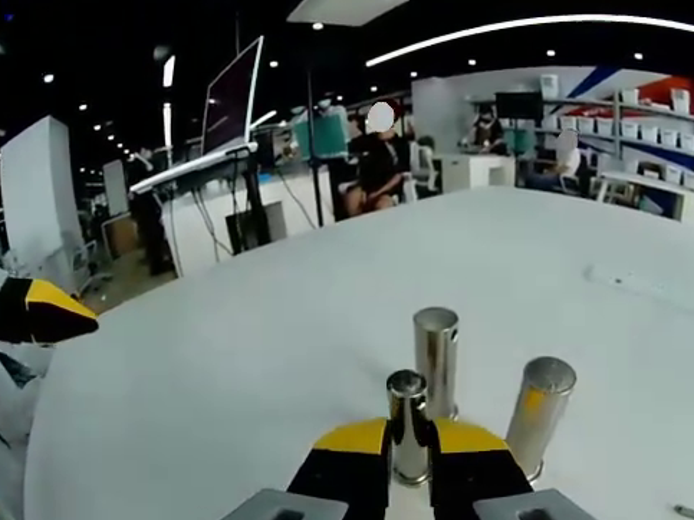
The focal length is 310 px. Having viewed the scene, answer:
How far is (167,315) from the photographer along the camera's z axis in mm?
311

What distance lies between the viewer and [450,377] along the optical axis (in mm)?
128

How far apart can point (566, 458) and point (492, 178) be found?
3778mm

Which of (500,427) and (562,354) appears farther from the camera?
(562,354)

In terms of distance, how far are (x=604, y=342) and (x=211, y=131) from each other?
882mm

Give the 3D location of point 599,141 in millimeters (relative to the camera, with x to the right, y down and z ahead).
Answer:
(3714, -1951, 3187)

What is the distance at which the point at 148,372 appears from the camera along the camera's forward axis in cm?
21.2

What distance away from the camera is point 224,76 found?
2.115ft

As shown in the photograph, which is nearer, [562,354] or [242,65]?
[562,354]

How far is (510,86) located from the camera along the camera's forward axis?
4.263 m

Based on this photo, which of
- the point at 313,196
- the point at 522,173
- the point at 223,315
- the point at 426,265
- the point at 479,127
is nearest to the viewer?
the point at 223,315

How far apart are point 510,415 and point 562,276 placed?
212 millimetres

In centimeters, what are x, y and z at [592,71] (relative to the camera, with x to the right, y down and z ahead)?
(382.3, -332.6, 305.2)

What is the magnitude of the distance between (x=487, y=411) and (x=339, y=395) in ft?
0.290

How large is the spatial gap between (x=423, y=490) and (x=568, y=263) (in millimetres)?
324

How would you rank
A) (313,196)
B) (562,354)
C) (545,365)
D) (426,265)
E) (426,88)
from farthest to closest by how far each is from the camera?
(426,88), (313,196), (426,265), (562,354), (545,365)

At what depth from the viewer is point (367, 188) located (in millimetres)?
2299

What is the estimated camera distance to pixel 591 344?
0.166 meters

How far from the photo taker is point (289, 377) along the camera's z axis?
0.195 meters

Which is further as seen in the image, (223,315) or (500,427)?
(223,315)

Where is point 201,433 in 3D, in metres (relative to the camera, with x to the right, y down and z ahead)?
(-0.095, 0.103, 0.151)

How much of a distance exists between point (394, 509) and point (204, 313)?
0.273 metres

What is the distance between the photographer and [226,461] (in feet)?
0.429
